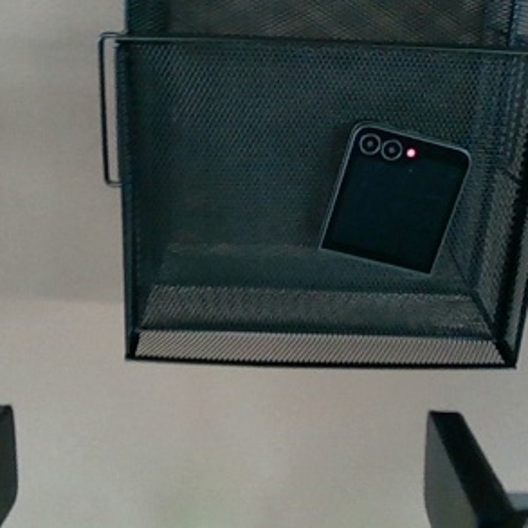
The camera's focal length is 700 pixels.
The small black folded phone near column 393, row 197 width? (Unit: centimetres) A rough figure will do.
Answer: I'd say 7 cm.
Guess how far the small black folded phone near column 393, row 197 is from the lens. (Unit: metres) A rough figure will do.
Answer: I'd say 0.41 m.
